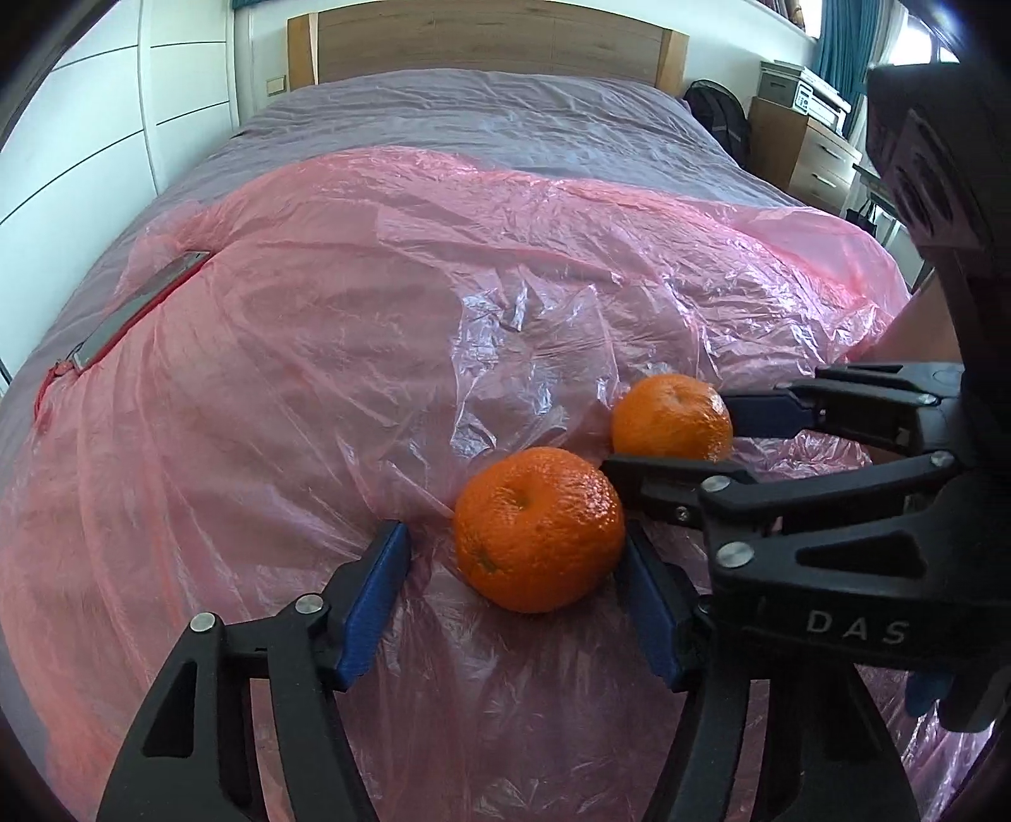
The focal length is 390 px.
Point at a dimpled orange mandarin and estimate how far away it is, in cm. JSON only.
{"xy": [538, 523], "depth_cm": 9.0}
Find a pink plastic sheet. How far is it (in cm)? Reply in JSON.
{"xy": [391, 320], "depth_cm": 15.1}
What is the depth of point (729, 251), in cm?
23.0
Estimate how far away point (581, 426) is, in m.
0.135
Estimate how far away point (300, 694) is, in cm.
4.7
